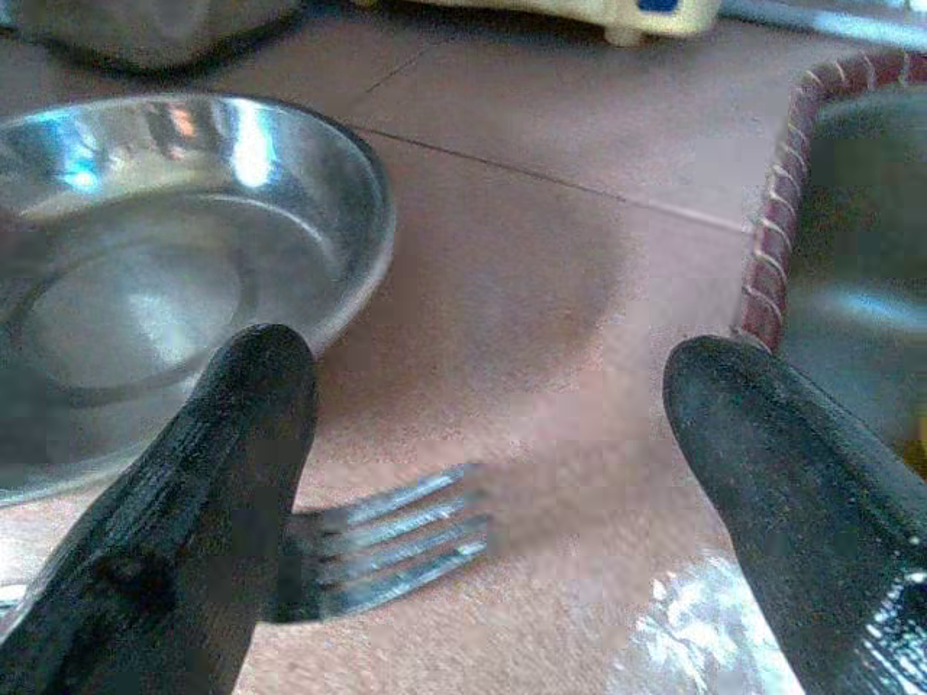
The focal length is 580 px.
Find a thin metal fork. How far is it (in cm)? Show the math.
Pixel: (339, 549)
Edge pixels: (359, 500), (388, 600)
Apparent size = sqrt((388 - 359)**2 + (600 - 500)**2) = 104 px
Actual size ~ 2.4 cm
Distance from the camera = focal length * actual size / apparent size = 580 * 2.4 / 104 = 13.4 cm
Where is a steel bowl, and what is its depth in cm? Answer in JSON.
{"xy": [184, 220], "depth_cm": 20.6}
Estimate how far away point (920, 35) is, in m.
0.288
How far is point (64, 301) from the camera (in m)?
0.181
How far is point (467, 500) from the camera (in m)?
0.136
